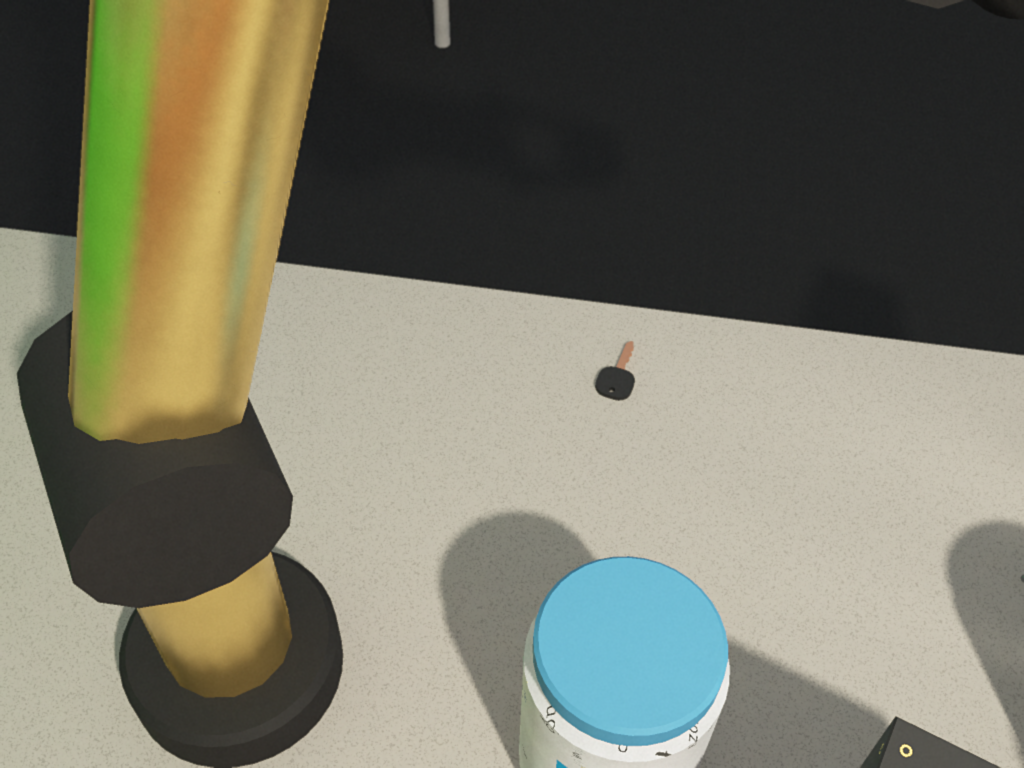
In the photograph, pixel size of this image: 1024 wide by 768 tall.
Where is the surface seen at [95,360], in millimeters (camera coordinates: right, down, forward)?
(-136, -8, 373)

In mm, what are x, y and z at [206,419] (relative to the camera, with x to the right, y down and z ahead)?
(-105, 12, 393)

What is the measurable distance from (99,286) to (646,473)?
0.39m

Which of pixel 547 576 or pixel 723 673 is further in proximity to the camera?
pixel 547 576

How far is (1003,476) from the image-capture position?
2.202 ft

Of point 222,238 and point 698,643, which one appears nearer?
point 222,238

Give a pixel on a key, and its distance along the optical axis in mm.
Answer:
(617, 378), 709 mm

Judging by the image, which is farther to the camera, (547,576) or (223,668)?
(547,576)

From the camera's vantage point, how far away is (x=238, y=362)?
0.39m

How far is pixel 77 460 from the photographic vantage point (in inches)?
15.52

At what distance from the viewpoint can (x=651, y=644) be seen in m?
0.46

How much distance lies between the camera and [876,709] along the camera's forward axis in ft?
1.90

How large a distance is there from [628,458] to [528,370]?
0.09 metres

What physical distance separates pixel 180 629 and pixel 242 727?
74 millimetres

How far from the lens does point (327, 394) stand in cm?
70.2

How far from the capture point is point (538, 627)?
463mm

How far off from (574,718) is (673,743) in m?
0.04

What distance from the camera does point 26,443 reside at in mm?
676
